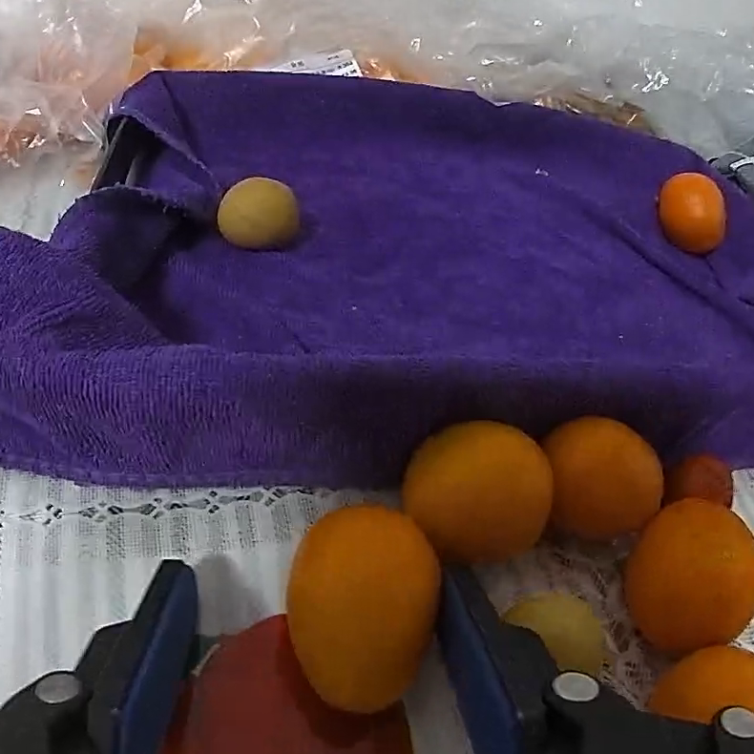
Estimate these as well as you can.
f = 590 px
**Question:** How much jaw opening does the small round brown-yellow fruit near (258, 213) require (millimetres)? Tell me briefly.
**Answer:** Probably around 28mm.

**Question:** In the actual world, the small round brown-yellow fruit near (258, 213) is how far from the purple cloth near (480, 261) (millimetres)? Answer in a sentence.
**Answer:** They're about 87mm apart.

